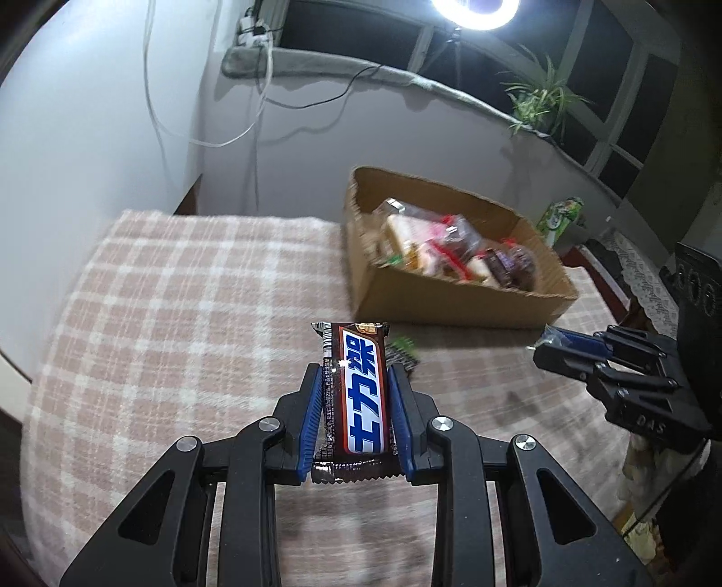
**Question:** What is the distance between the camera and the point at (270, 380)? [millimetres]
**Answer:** 176 millimetres

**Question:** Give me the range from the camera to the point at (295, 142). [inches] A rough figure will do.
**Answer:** 23 inches

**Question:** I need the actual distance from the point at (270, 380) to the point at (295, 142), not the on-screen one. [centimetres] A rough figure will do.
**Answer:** 60 centimetres

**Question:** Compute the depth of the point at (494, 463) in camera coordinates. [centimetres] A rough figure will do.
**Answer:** 6 centimetres

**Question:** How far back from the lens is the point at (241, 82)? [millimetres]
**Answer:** 432 millimetres

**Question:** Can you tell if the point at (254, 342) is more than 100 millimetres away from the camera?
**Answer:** yes

